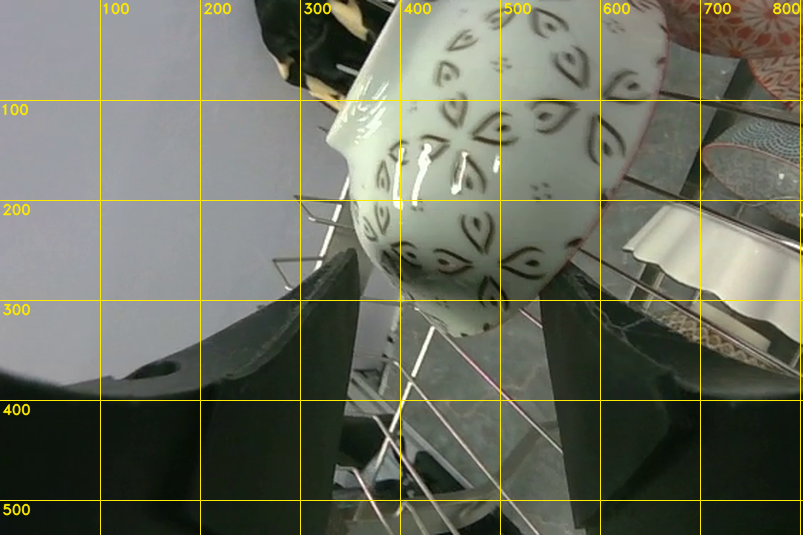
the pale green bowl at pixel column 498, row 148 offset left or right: right 0.4 in
